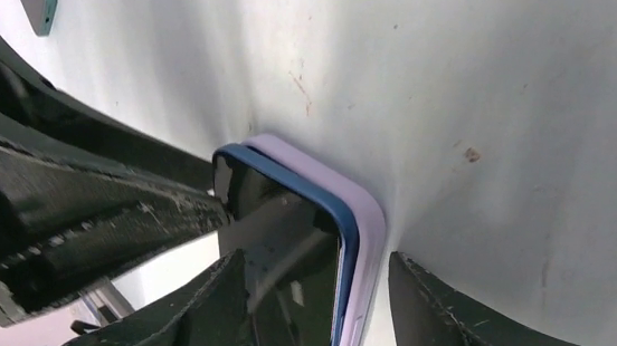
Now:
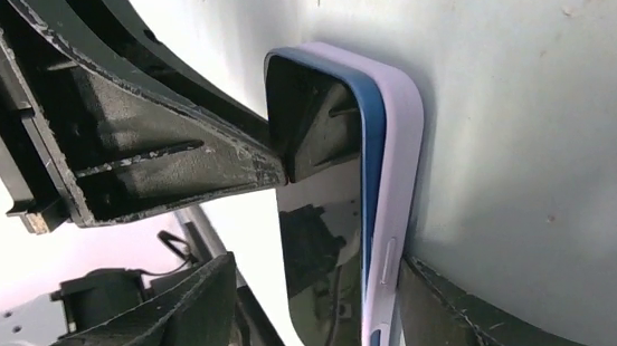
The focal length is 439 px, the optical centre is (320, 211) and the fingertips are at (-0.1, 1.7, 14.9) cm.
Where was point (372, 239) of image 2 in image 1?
[344, 318]
